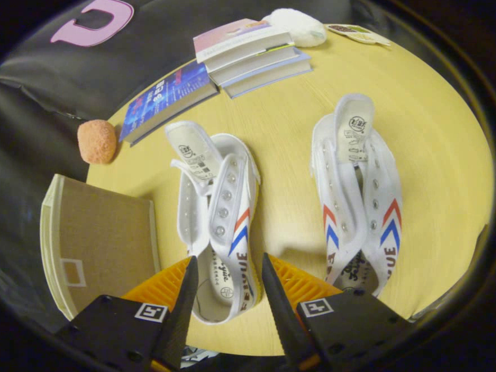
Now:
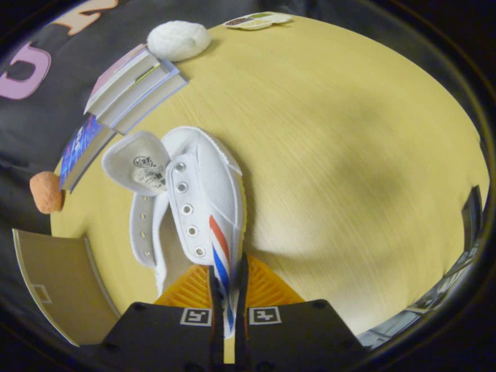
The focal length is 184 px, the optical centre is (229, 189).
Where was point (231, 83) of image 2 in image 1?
[359, 86]
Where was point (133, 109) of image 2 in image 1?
[253, 75]
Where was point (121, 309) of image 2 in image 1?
hidden
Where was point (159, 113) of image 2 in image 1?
[283, 88]
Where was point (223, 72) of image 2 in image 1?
[348, 73]
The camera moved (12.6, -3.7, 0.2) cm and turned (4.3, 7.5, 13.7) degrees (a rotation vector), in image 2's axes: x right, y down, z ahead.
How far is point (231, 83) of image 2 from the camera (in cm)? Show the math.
Same point in image 1: (359, 86)
Lens distortion: too large to triangulate
Depth by eye ≈ 22.3 cm
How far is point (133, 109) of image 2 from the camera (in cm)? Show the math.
Same point in image 1: (253, 75)
Lens distortion: too large to triangulate
Depth by eye ≈ 26.6 cm
